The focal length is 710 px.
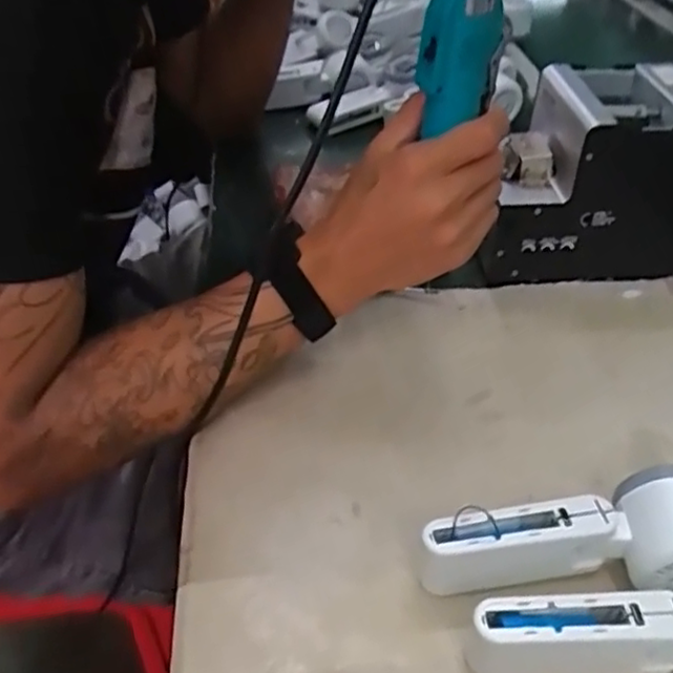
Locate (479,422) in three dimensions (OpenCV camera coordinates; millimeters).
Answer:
(97, 58, 480)

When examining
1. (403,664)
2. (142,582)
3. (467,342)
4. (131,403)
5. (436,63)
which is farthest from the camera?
(142,582)

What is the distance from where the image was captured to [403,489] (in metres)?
0.434

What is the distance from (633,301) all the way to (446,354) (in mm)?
170

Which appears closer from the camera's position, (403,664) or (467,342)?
(403,664)

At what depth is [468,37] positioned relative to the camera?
386 mm

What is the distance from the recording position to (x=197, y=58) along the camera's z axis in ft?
2.162

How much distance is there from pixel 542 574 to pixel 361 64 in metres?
0.589

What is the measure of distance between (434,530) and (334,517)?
0.068 m

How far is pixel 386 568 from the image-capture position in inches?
15.48

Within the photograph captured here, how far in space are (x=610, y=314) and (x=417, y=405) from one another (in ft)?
0.622

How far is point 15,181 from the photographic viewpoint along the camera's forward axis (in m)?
0.568

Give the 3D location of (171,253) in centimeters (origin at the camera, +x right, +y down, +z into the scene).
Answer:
(-18.0, -9.1, 77.4)

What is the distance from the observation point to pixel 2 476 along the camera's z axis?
44.1cm

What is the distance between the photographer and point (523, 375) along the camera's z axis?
0.509 meters

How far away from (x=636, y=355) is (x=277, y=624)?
323 mm

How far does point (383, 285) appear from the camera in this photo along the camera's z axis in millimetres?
465

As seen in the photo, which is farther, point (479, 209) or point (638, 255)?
point (638, 255)

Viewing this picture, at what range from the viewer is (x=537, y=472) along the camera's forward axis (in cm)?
44.9

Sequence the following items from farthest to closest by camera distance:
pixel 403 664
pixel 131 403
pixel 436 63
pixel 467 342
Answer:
1. pixel 467 342
2. pixel 131 403
3. pixel 436 63
4. pixel 403 664

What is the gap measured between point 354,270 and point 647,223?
0.252 m

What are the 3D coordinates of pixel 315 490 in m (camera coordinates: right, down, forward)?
(-0.012, 0.092, 0.425)

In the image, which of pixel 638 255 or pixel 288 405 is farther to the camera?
pixel 638 255
